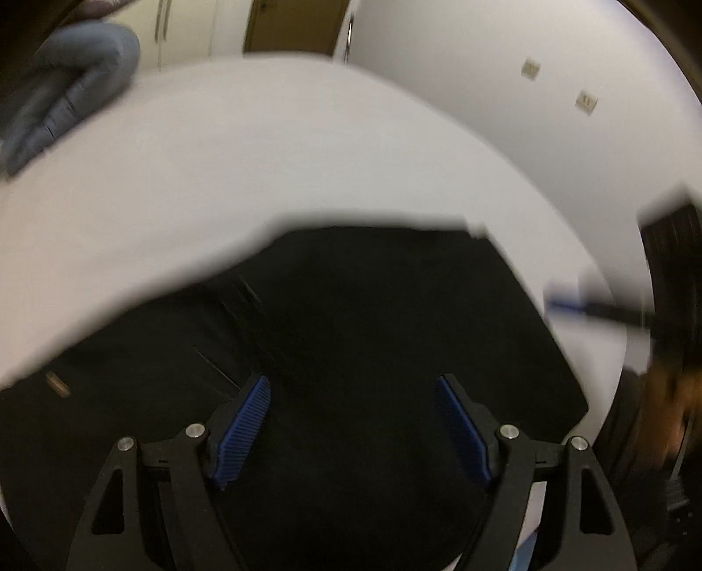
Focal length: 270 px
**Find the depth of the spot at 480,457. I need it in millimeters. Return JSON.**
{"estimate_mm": 64}

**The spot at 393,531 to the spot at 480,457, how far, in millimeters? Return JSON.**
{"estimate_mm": 129}

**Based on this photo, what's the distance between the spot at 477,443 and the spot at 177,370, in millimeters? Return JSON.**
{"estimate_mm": 181}

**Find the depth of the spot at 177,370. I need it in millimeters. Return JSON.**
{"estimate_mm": 155}

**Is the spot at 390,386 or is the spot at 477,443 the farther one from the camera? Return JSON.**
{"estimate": "spot at 390,386"}

